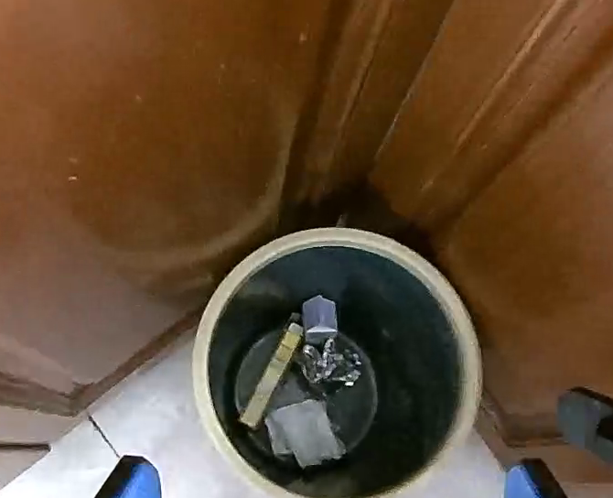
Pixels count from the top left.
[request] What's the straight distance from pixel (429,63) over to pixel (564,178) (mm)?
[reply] 125 millimeters
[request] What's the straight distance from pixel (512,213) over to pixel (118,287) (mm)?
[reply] 303 millimeters
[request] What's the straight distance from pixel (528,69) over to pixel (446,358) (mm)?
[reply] 318 millimeters
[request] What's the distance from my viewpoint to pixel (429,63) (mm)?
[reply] 384 millimeters
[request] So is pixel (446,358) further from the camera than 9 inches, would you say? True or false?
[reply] true
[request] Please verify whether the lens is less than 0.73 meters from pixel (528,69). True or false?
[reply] true
